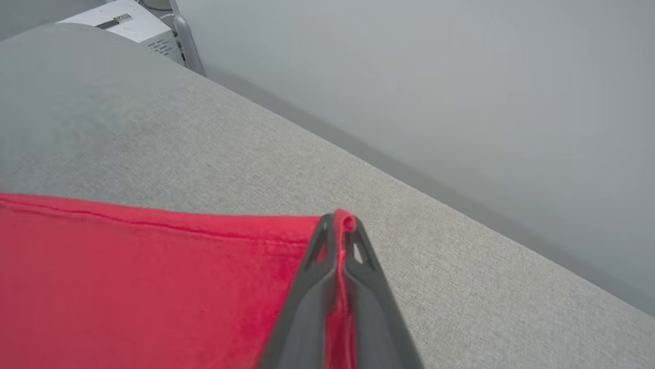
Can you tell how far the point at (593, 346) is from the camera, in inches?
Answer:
10
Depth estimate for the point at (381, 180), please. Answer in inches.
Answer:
14
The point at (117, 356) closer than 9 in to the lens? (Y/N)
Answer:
Y
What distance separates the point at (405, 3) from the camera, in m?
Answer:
0.37
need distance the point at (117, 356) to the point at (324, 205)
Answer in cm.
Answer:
20
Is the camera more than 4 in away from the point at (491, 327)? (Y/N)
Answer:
Y
